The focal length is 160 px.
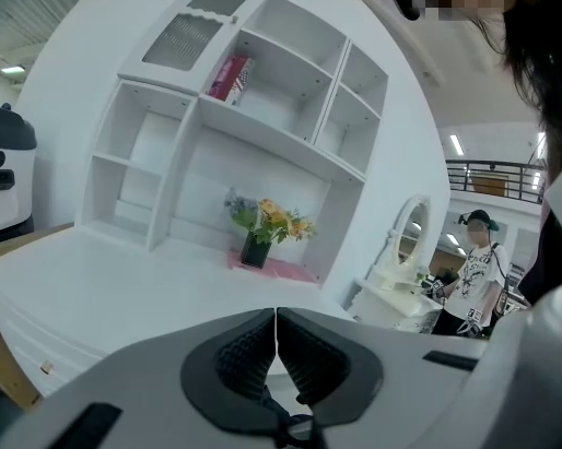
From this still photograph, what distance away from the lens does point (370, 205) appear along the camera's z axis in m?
1.040

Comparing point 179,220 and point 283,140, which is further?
point 179,220

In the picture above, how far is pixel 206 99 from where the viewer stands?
1.318 ft

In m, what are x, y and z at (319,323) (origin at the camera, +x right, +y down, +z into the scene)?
(0.022, 0.054, 0.081)

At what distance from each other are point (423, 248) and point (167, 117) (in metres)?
2.197

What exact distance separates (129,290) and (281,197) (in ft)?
2.250

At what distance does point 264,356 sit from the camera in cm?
8.6

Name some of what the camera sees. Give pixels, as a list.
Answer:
- red box (231,78)
- person (477,282)

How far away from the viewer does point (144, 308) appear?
0.238m

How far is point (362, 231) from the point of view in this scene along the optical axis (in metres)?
1.059

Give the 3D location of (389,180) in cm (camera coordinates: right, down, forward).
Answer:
(79.0, -32.1, 107.4)

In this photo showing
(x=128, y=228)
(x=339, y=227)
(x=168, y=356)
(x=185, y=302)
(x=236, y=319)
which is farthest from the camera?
(x=339, y=227)

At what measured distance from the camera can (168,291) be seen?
32.1cm

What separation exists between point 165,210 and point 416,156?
5.870 ft

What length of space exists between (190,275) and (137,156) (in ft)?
1.872

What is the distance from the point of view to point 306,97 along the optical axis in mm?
675

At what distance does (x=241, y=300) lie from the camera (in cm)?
41.4
